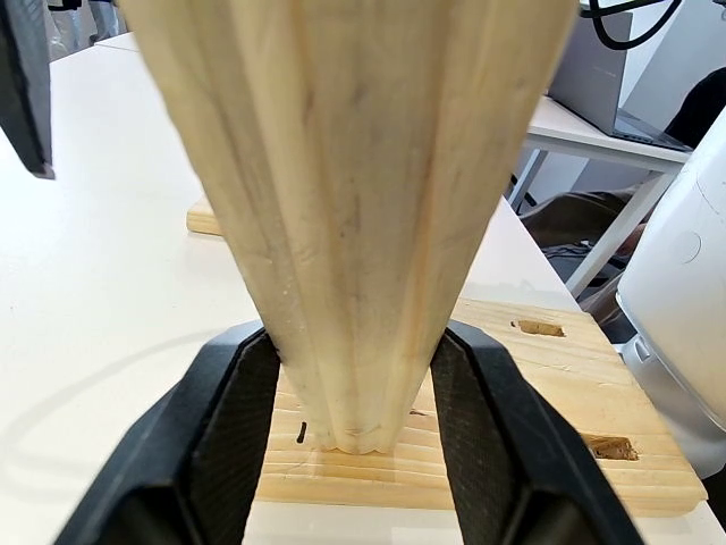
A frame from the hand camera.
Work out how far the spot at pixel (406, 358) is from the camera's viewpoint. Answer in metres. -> The camera is 0.082 metres from the spot at pixel (406, 358).
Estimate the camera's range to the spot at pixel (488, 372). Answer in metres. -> 0.067 metres, roughly.
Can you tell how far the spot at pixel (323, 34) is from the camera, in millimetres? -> 35 millimetres, roughly.
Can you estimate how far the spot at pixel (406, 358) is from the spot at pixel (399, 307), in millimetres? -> I get 20 millimetres.
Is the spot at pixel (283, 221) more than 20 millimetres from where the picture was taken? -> yes
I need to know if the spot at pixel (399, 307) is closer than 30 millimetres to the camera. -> no
